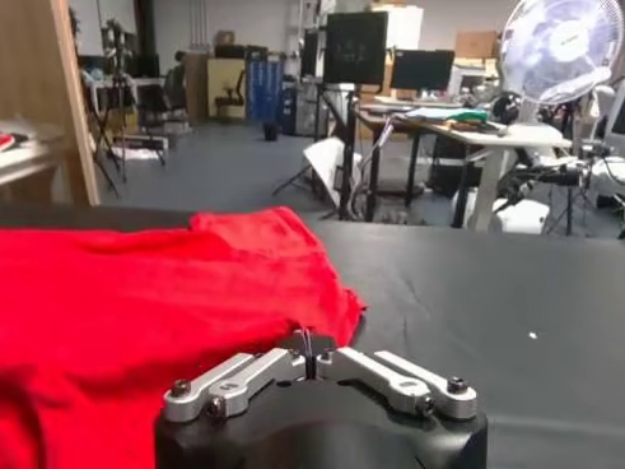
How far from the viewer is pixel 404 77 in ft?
12.662

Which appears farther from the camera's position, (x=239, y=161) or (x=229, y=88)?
(x=229, y=88)

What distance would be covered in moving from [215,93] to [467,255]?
7.649 m

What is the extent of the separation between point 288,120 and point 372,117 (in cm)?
457.7

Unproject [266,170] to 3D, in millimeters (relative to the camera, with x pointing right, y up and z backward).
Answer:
(-478, 658, -4307)

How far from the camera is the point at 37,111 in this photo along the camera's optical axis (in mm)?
1353

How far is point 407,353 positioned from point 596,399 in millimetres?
128

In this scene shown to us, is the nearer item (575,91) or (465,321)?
(465,321)

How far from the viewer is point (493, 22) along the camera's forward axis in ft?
21.648

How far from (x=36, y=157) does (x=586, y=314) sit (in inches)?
45.54

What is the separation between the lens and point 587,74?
1329 mm

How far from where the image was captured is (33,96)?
1335mm

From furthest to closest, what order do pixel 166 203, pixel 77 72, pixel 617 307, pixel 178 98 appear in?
pixel 178 98, pixel 166 203, pixel 77 72, pixel 617 307

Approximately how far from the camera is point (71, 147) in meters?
1.139

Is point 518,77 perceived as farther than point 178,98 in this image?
No

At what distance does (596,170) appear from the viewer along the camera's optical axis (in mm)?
1338

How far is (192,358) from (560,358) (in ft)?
0.925

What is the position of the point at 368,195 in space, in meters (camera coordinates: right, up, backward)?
(0.293, 0.205, -2.261)

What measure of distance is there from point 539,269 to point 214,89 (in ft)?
25.220

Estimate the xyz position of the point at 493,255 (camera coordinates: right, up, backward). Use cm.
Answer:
(21.4, -2.5, -51.3)

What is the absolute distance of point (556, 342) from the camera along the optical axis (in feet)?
1.174

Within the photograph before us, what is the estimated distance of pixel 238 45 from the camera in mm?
7236

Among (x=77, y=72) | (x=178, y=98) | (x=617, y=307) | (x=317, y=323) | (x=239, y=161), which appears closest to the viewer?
(x=317, y=323)
